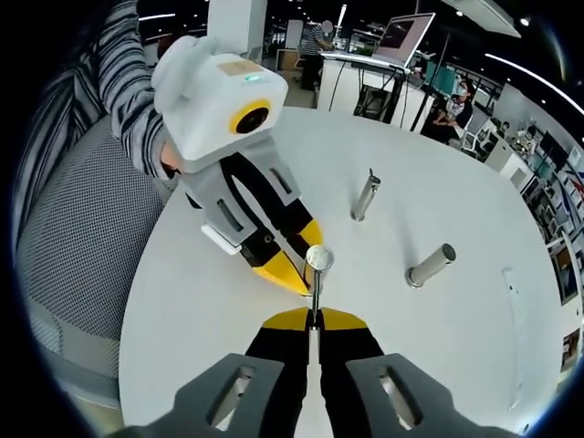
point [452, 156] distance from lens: 42.7 centimetres
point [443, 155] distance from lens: 41.4 centimetres
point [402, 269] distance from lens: 20.1 centimetres
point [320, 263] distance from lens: 12.6 centimetres
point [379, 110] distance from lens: 216.6 centimetres
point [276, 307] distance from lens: 16.5 centimetres
